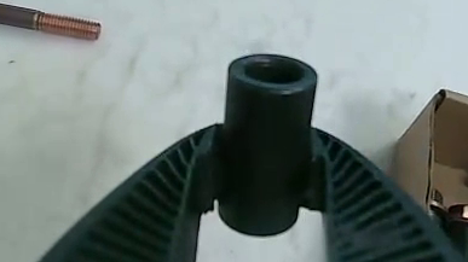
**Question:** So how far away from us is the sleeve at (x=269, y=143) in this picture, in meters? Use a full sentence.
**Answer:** The range from the camera to the sleeve at (x=269, y=143) is 0.121 meters.

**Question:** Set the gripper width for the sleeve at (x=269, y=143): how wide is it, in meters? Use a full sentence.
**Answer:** In reality, the sleeve at (x=269, y=143) is 0.021 meters wide.

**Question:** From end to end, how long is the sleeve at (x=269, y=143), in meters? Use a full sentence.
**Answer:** The length of the sleeve at (x=269, y=143) is about 0.044 meters.

